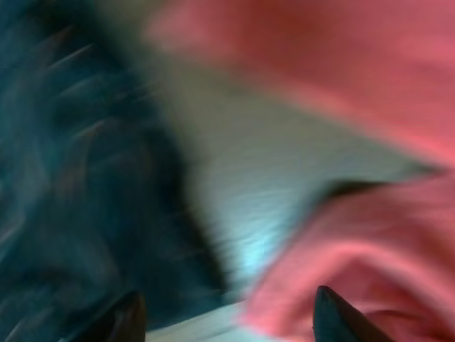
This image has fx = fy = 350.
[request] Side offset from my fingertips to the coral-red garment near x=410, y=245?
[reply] 3.1 in right
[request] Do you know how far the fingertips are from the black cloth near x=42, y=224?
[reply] about 6.2 in
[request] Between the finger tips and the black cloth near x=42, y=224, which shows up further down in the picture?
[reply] the finger tips
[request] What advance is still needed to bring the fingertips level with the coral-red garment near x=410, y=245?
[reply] about 2.1 in
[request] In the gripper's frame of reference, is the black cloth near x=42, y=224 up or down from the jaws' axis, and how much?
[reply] 1.3 in down
